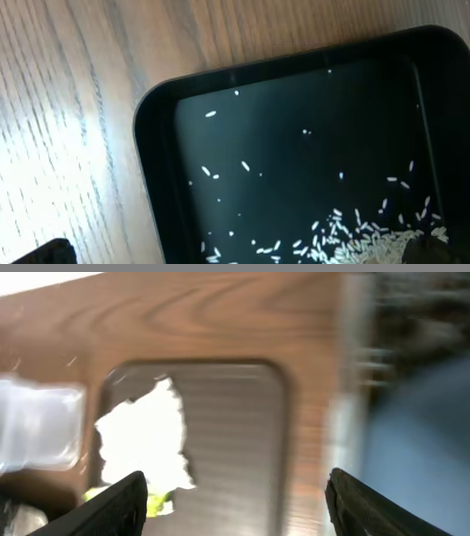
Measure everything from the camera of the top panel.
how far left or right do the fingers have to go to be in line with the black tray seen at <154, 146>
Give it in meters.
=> 0.049 left
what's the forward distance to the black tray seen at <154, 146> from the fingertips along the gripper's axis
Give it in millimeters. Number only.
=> 121
